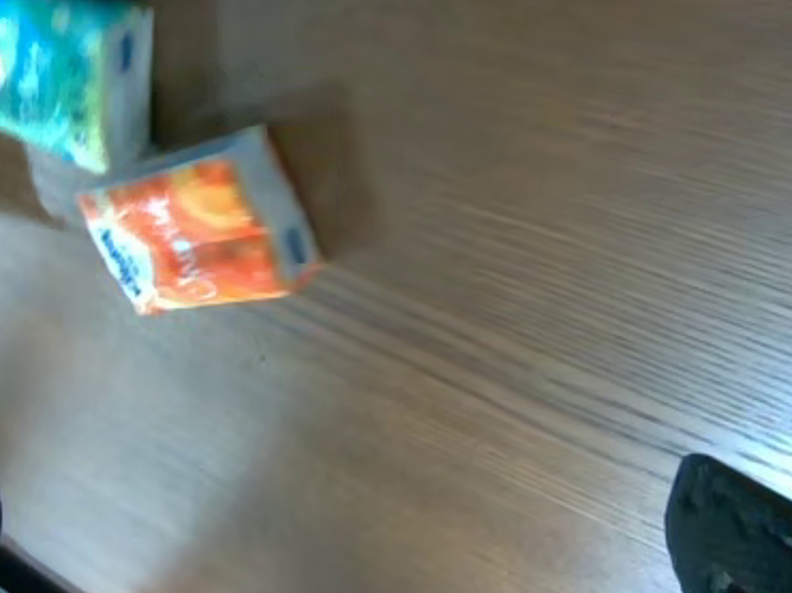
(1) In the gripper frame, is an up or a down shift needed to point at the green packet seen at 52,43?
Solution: Up.
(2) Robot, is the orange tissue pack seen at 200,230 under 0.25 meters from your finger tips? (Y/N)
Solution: Y.
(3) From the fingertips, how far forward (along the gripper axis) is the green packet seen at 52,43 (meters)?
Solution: Approx. 0.149 meters.
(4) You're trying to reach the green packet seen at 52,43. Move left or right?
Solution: Left.
